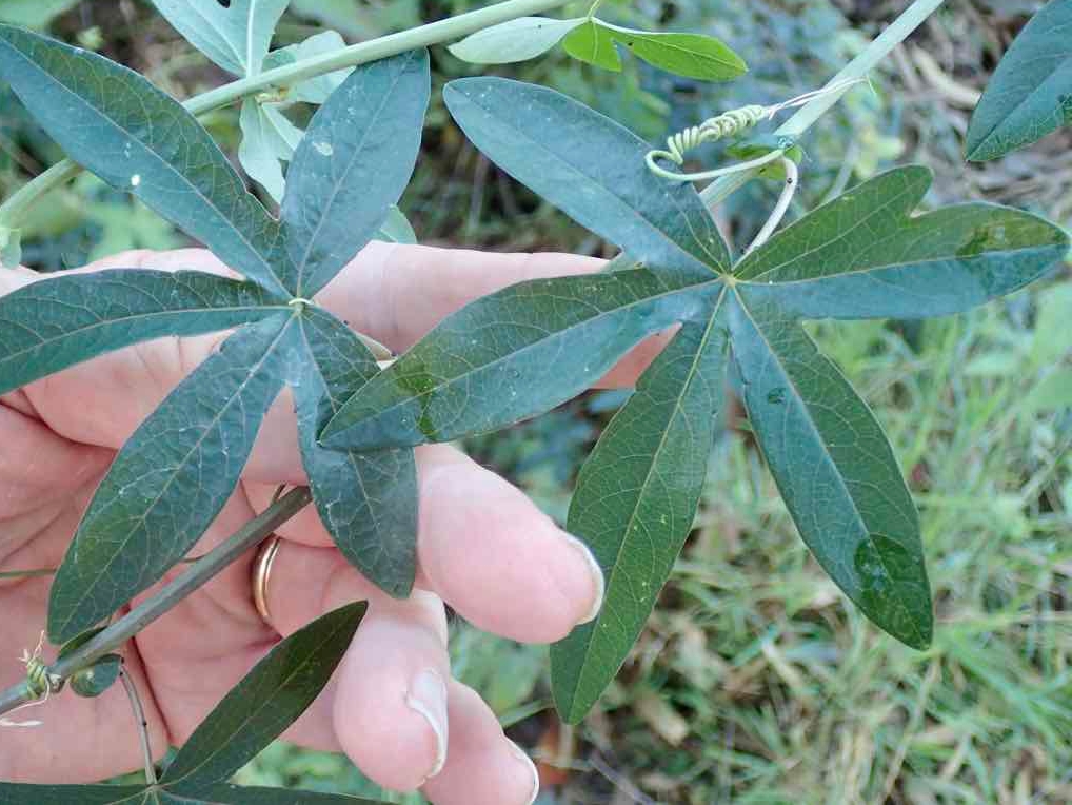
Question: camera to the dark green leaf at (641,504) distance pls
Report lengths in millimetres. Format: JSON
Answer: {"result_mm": 243}

